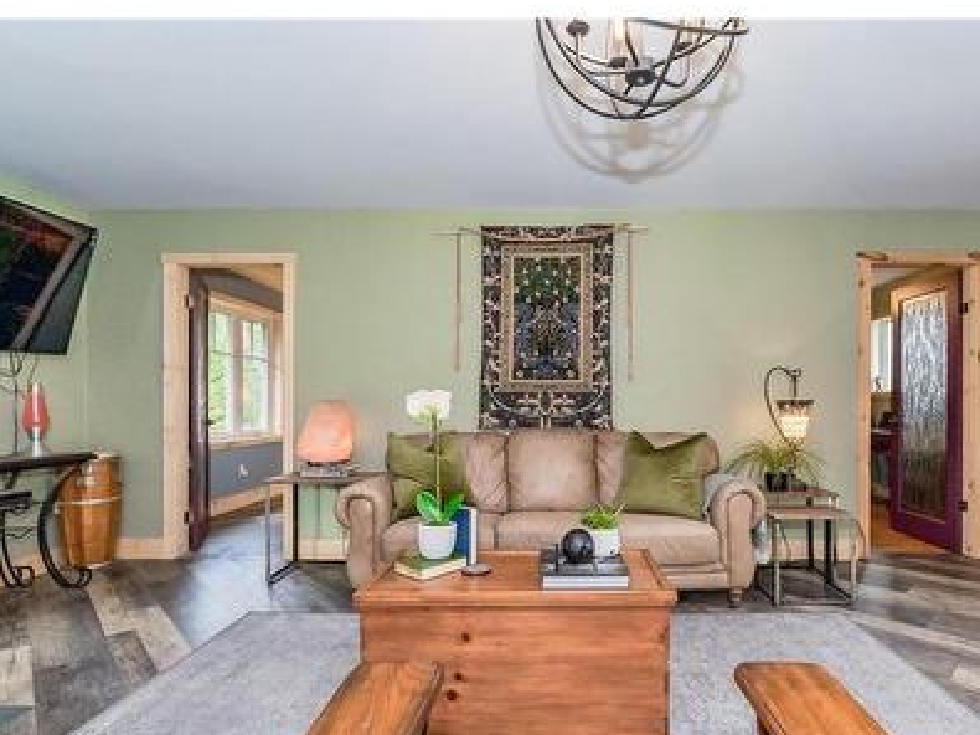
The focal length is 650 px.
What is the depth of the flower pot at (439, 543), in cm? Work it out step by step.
Edge pixels: (417, 540), (456, 540)
Actual size ≈ 12.4 cm
Apparent size = 456 - 417 = 39 px
Distance = focal length * actual size / apparent size = 650 * 12.4 / 39 = 206.7 cm
